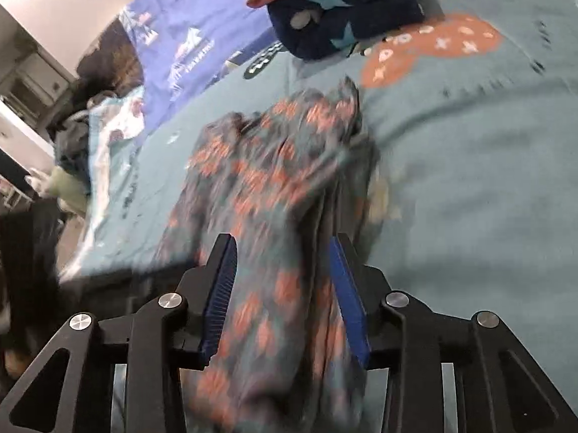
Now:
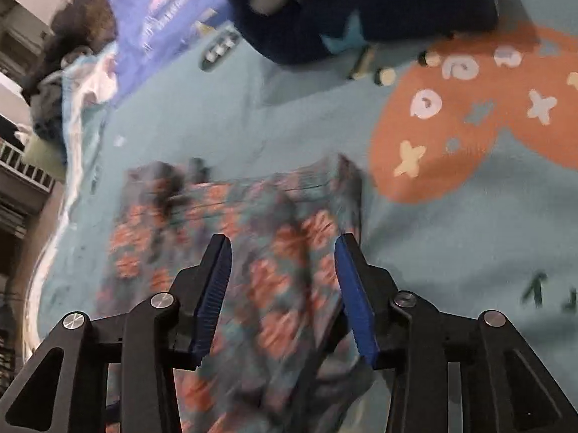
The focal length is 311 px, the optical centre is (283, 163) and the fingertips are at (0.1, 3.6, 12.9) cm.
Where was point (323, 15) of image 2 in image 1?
[331, 27]
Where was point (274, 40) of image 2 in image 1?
[303, 45]
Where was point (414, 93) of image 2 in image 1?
[380, 52]
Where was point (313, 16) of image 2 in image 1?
[325, 29]
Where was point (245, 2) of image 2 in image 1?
[288, 23]
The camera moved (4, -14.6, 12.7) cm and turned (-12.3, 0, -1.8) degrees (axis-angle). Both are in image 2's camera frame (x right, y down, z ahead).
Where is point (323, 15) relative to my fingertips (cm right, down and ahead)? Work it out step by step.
In image 1: (331, 27)
Lens distortion: too large to triangulate
Depth by eye ≈ 21.4 cm
Right of the camera ≈ 3.0 cm
Down from the camera ≈ -11.2 cm
Offset = (right, down, depth) − fingertips = (3.0, -11.2, 21.4) − (0.1, 3.6, 12.9) = (2.9, -14.8, 8.5) cm
Would the fingertips close on that exact spot? no
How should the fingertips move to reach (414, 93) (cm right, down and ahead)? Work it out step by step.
In image 1: (380, 52)
Lens distortion: too large to triangulate
Depth by eye ≈ 16.1 cm
Right of the camera ≈ 7.4 cm
Down from the camera ≈ -4.0 cm
Offset = (right, down, depth) − fingertips = (7.4, -4.0, 16.1) − (0.1, 3.6, 12.9) = (7.3, -7.6, 3.2) cm
Would the fingertips close on that exact spot? no
